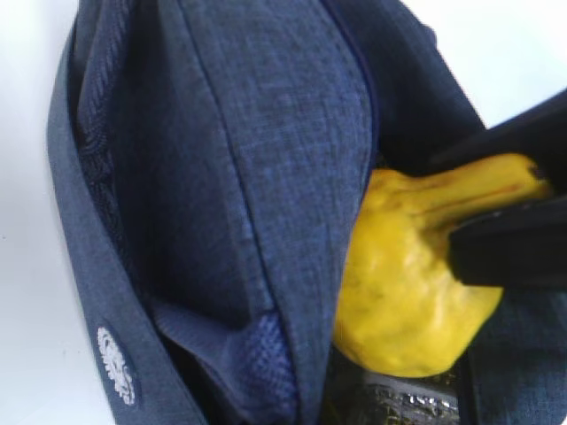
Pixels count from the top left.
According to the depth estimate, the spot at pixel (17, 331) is 21.0 cm from the camera.
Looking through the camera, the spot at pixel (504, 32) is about 43.9 cm away.
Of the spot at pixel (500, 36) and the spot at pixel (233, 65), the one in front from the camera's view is the spot at pixel (233, 65).
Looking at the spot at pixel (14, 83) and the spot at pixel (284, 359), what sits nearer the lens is the spot at pixel (284, 359).
